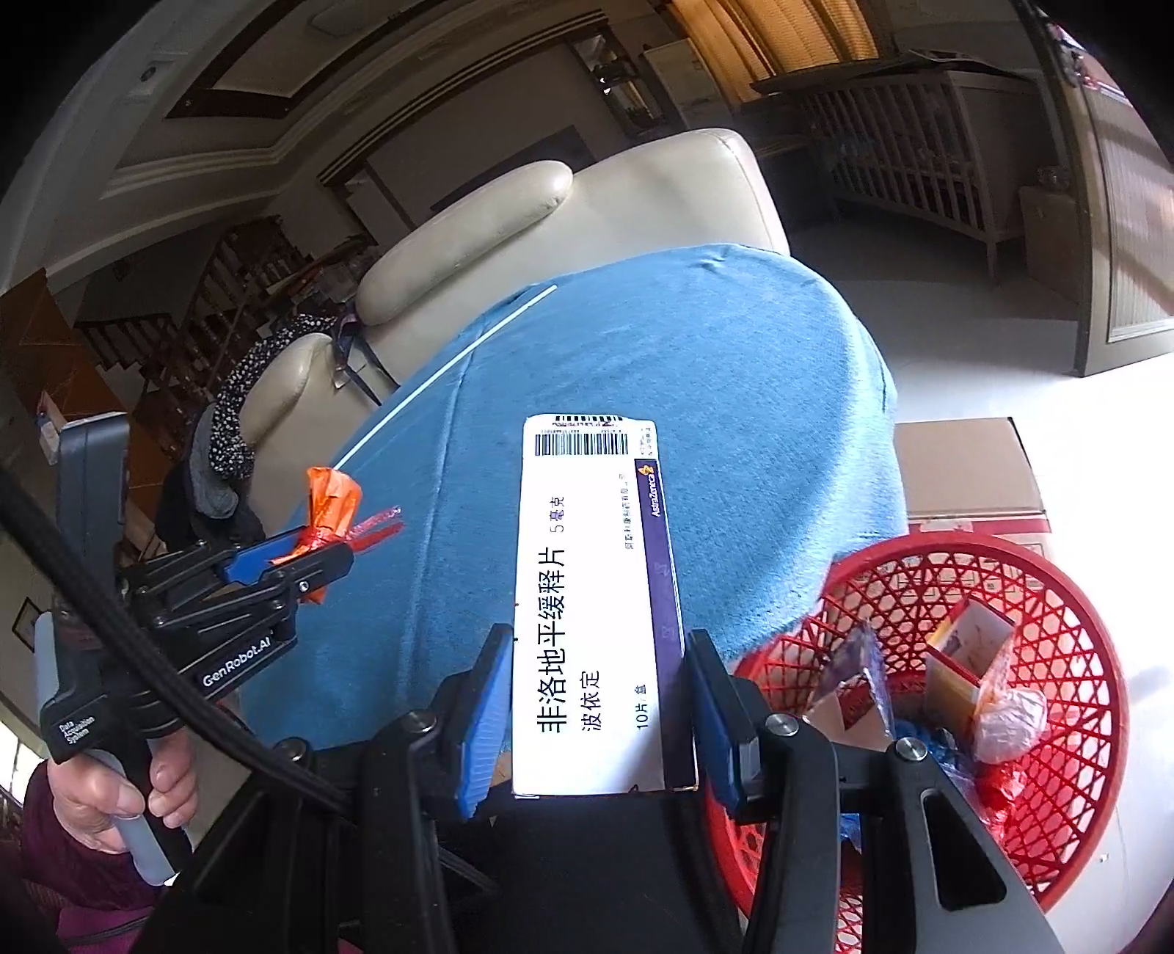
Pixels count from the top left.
(1) The white medicine box — how wide is it in reality?
Solution: approx. 4.4 cm
(2) How far off is the cream armchair from whoever took this picture?
Solution: approx. 71.2 cm
